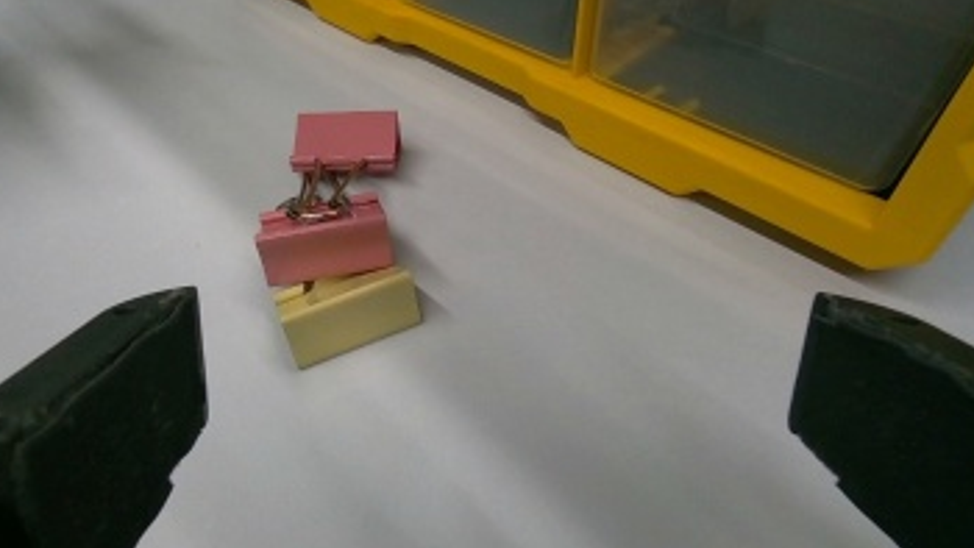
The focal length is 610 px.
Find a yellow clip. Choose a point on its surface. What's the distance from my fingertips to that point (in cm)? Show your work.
Where the fingertips would meet: at (483, 296), depth: about 11.2 cm
Yellow clip: at (340, 312), depth: about 18.2 cm
Ahead = object depth - fingertip depth = 18.2 - 11.2 = 7.0 cm
Right of the fingertips: about -3.7 cm
Down from the fingertips: about 0.9 cm
Straight-line distance = sqrt(ahead^2 + right^2 + down^2) = sqrt(7.0^2 + (-3.7)^2 + 0.9^2) = 8.0 cm
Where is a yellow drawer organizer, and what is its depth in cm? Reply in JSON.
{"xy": [777, 65], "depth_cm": 19.1}
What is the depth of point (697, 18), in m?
0.201
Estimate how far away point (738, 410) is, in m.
0.167
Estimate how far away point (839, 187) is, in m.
0.194
